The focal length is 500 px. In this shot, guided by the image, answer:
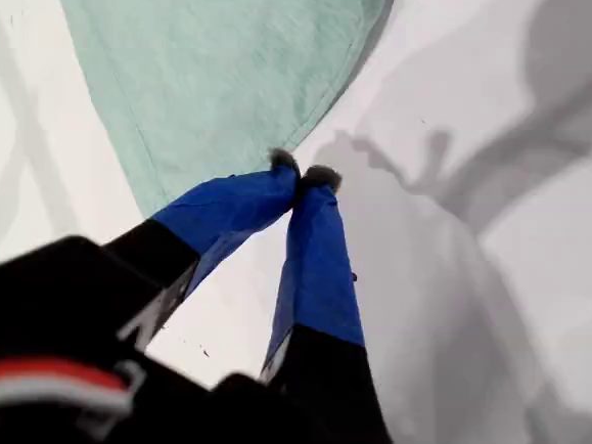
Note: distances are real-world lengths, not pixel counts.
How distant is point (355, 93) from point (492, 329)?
0.108 m

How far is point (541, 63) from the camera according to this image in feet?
0.536

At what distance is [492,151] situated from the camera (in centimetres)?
17.7

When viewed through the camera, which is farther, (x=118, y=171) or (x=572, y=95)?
(x=118, y=171)

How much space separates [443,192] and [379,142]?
3.4cm

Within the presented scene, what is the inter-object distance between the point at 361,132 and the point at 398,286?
67 mm

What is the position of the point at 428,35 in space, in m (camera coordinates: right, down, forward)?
(0.049, -0.069, 0.187)

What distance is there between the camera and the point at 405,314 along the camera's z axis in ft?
0.685

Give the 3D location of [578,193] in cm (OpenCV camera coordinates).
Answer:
(9.0, -0.9, 16.2)

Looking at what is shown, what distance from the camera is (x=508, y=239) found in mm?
178

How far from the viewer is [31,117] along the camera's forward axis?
1.494 ft

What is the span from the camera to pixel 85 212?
407 mm

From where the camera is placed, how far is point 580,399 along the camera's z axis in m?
0.169

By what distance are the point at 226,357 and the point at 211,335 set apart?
0.056ft

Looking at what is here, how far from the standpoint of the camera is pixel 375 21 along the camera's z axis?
197 millimetres
